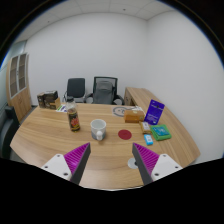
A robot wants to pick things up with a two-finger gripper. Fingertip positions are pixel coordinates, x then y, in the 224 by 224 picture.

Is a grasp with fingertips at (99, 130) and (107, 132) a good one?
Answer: Yes

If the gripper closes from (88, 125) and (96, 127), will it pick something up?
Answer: Yes

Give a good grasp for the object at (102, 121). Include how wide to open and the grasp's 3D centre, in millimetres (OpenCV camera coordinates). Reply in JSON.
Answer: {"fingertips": [[90, 131], [106, 130]], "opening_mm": 90, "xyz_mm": [-78, 113, 483]}

